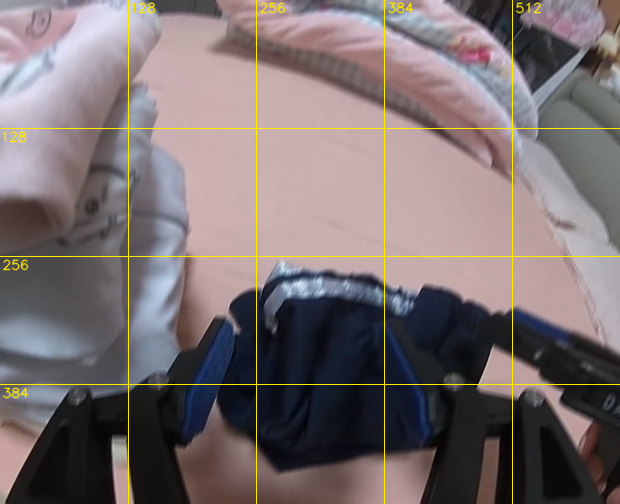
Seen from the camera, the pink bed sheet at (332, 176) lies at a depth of 0.44 meters.
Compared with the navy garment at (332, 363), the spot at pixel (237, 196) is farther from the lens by 0.18 meters.
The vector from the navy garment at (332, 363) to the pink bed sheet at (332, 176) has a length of 0.33 meters.
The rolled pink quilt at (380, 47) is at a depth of 0.55 meters.
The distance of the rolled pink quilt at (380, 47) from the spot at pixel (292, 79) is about 0.24 meters.
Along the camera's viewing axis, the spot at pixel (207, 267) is 0.28 meters out.
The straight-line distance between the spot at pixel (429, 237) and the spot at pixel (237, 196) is 0.28 meters.
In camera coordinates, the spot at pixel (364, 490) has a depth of 0.19 meters.
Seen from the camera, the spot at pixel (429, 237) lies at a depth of 0.42 meters.
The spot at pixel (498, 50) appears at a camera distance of 0.54 meters.
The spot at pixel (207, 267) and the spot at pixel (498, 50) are 0.86 meters apart.
